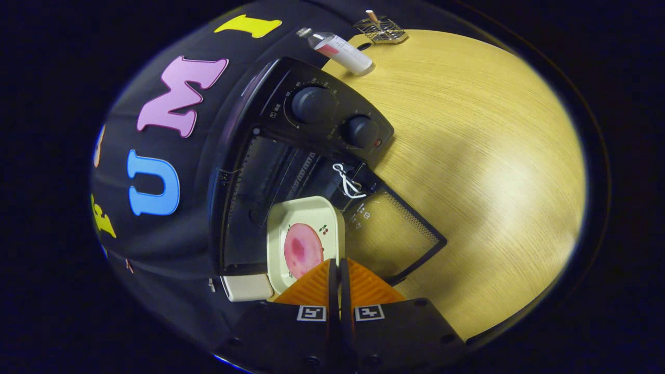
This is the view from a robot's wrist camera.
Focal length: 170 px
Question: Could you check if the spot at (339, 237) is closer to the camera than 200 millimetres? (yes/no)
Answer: Yes

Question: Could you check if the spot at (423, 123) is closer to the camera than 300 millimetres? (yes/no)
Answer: Yes

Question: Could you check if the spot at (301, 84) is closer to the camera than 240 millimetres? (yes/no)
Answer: Yes

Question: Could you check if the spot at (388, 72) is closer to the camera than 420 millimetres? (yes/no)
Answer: Yes

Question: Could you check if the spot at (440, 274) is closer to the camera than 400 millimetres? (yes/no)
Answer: Yes

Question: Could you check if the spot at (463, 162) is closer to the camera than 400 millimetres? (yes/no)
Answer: Yes

